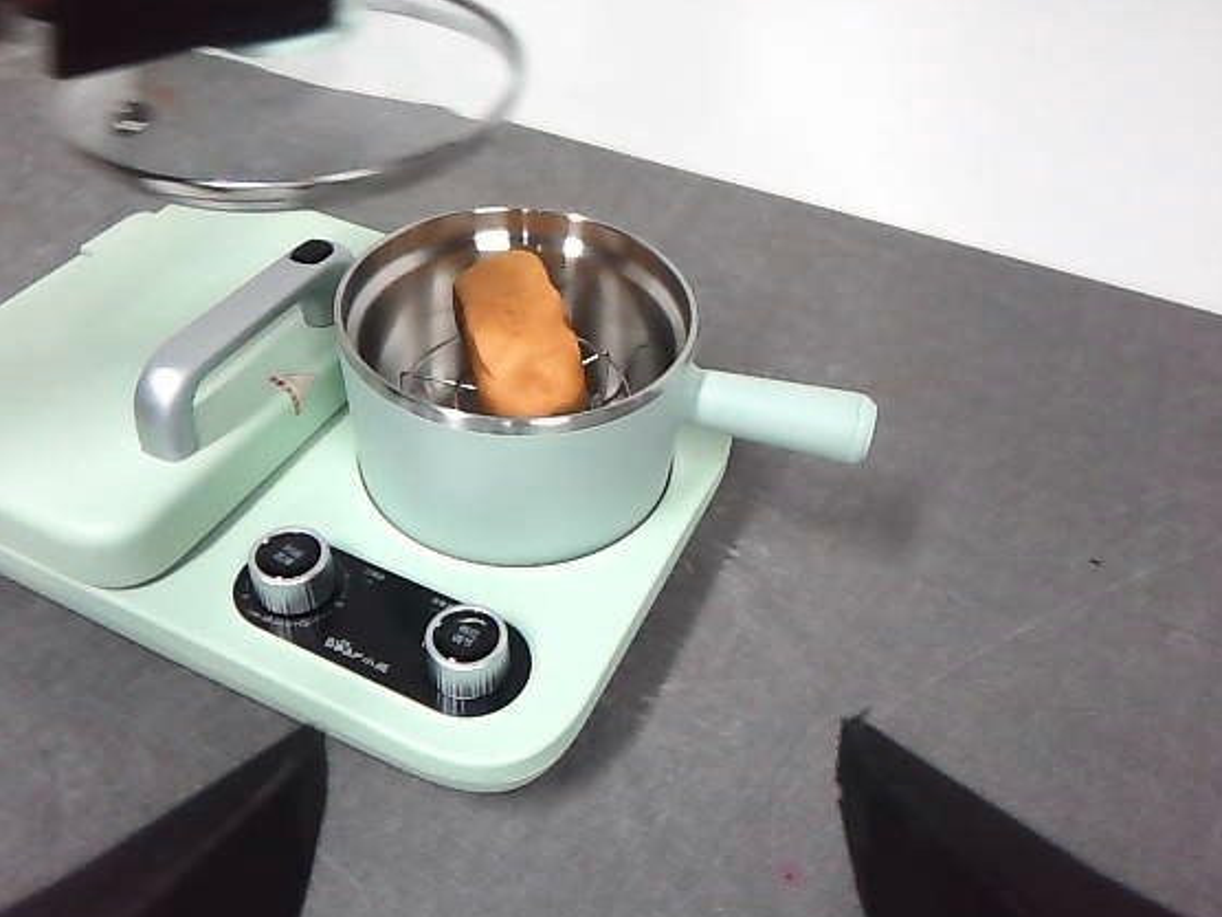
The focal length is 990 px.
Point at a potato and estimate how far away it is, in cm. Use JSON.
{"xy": [519, 330], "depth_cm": 42.3}
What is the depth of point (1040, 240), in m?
0.722
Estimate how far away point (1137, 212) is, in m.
0.683
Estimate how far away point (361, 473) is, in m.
0.466
